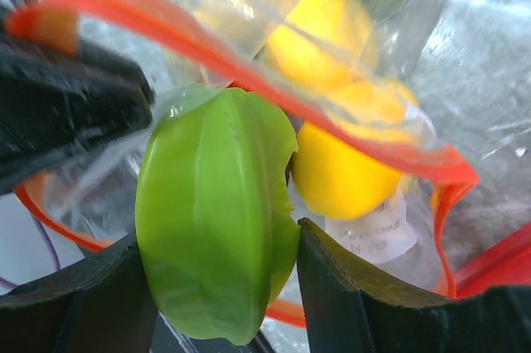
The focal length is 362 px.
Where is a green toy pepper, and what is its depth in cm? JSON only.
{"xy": [217, 214], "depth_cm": 10.4}
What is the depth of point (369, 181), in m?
0.193
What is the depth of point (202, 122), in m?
0.102
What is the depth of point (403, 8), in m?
0.242
